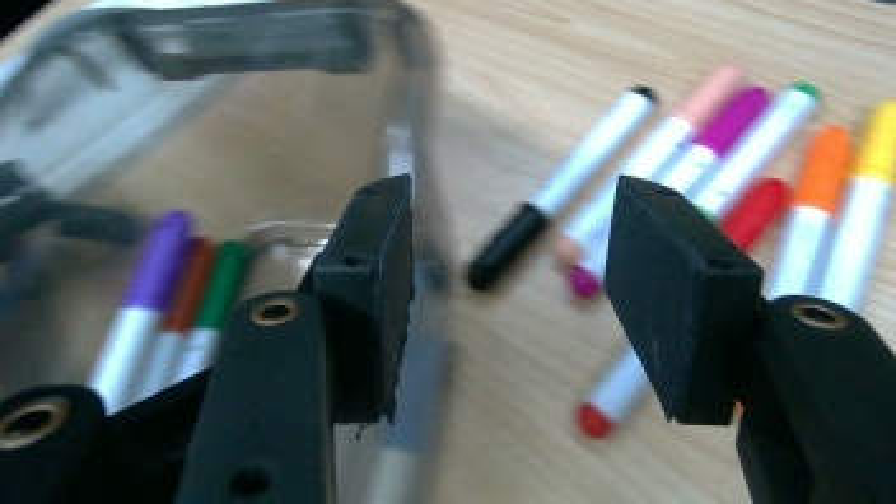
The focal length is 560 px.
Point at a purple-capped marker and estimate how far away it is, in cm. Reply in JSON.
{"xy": [146, 304], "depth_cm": 23.1}
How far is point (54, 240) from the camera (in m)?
0.298
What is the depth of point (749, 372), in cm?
7.3
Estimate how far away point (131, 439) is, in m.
0.061
